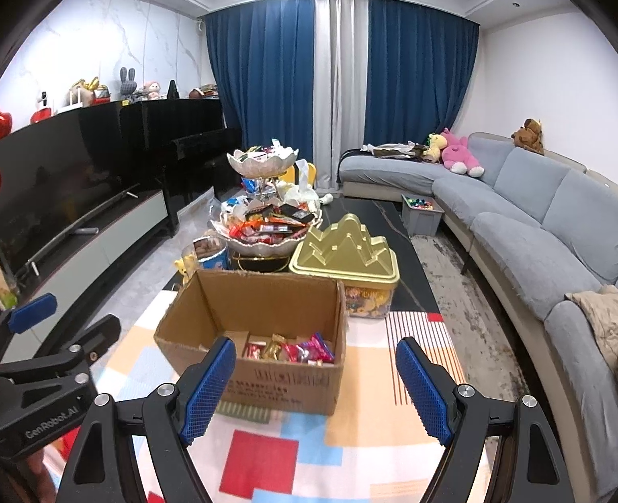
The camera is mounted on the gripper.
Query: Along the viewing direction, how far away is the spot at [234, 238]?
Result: 0.58 m
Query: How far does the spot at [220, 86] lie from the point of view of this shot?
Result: 2.23 m
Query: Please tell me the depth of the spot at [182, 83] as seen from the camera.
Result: 1.96 m
